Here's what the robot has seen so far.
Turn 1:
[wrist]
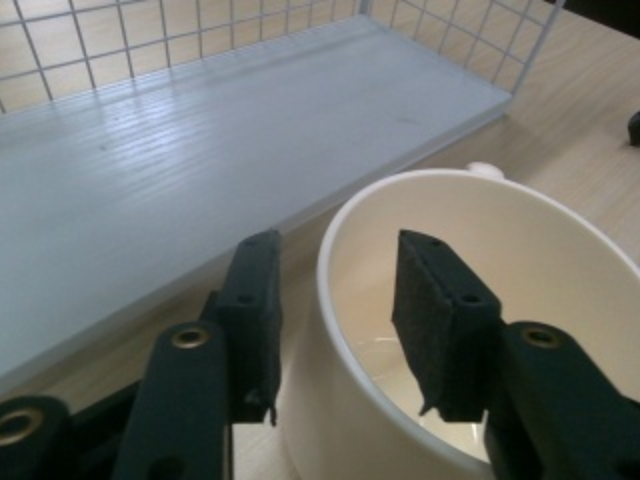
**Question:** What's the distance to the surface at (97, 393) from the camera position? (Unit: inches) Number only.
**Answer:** 6

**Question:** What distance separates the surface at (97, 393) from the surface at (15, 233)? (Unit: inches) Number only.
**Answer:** 3

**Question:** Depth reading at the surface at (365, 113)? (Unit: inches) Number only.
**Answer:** 11

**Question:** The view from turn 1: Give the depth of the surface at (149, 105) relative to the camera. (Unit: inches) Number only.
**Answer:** 10

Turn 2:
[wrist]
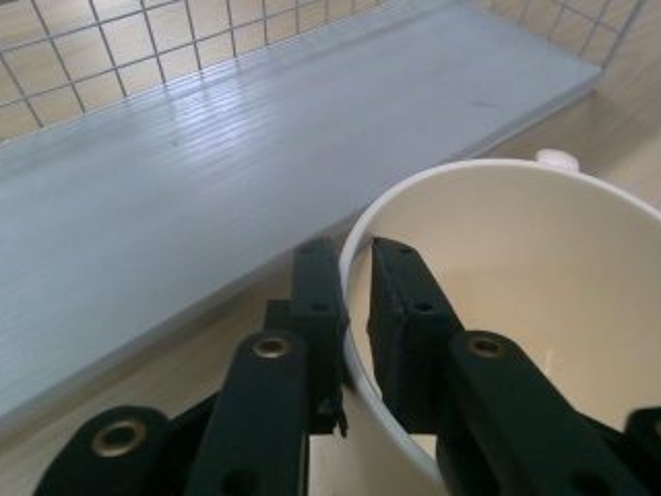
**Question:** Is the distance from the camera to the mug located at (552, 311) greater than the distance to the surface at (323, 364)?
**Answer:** Yes

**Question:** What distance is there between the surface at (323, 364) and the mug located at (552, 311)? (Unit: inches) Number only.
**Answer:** 5

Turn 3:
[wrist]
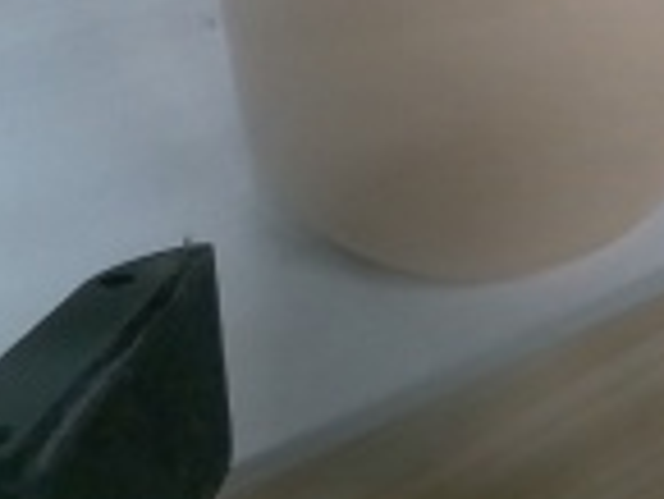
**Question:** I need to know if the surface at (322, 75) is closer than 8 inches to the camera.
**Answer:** Yes

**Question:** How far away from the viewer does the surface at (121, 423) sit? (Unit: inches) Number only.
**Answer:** 3

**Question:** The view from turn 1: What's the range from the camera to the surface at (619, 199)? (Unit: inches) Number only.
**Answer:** 11

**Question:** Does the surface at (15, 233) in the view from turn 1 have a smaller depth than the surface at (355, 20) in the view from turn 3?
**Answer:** No

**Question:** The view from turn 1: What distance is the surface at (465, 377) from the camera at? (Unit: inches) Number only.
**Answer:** 3

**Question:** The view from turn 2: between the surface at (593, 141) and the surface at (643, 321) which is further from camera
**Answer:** surface at (593, 141)

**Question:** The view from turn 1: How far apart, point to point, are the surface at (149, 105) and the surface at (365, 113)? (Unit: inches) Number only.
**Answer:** 5

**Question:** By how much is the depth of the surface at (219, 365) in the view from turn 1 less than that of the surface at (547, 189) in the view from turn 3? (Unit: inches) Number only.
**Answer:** 3

